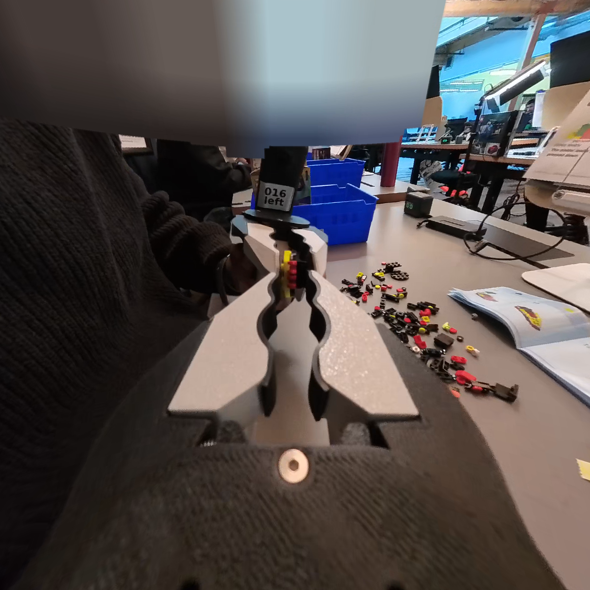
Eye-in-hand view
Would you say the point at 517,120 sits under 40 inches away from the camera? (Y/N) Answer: N.
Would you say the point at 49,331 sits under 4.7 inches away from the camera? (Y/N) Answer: N.
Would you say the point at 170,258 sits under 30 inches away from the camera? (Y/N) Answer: Y.
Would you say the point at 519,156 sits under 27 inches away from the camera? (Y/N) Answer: N.
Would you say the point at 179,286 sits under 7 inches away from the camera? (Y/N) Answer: N.
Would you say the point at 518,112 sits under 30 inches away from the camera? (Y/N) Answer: N.
